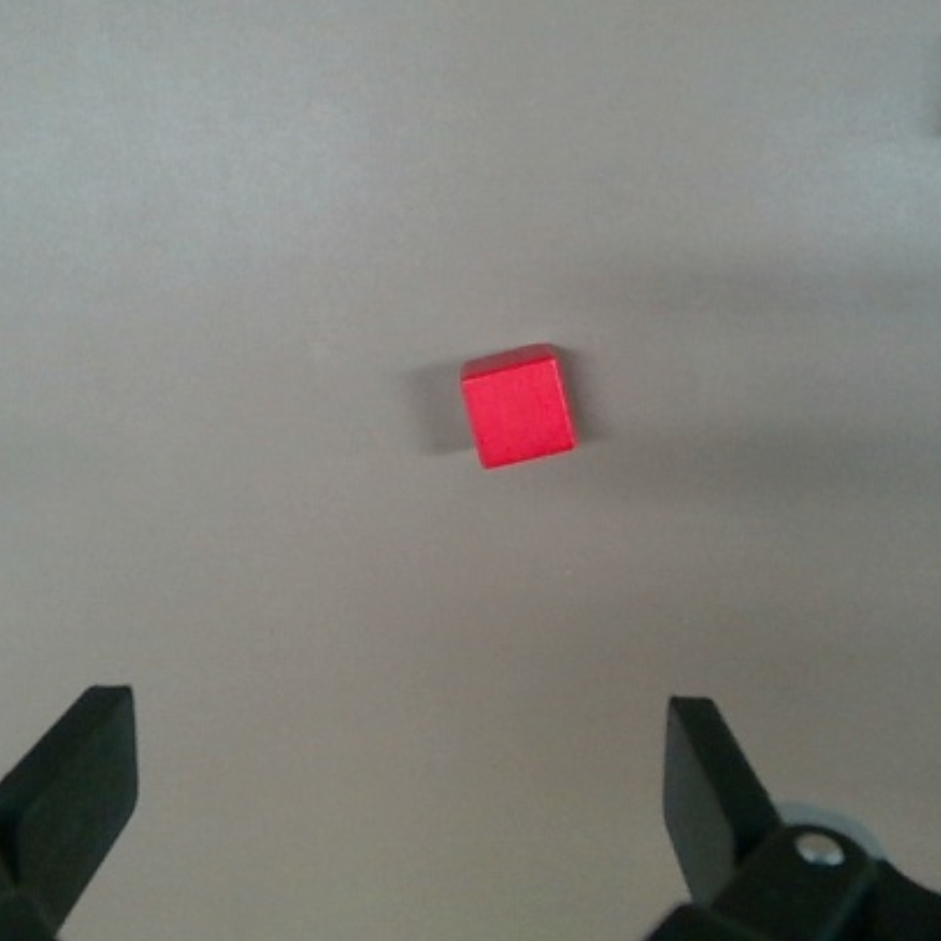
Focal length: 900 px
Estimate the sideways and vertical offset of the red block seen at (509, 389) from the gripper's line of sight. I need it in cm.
3.6 right, 4.7 up
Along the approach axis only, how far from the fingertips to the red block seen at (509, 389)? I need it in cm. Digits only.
29.8
